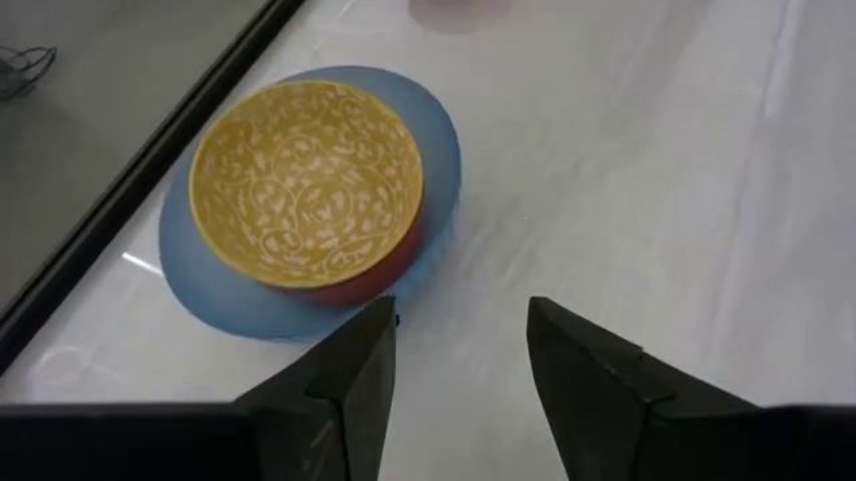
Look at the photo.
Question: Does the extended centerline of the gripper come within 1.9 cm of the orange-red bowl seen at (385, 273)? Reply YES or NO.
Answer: NO

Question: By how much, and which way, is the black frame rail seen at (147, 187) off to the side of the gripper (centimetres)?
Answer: 23.5 cm left

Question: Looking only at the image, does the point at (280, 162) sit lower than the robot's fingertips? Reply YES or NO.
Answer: NO

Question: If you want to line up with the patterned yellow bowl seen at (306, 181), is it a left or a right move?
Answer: Left

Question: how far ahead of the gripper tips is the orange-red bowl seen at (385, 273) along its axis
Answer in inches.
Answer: 3.6 in

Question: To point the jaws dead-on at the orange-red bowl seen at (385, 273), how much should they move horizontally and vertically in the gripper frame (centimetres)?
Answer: 3.2 cm left and 2.7 cm down

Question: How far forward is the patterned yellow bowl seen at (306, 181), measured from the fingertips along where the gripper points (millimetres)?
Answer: 137 mm

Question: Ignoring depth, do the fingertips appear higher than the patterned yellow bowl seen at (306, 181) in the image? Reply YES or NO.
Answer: NO

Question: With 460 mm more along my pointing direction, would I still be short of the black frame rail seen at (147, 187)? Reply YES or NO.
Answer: NO

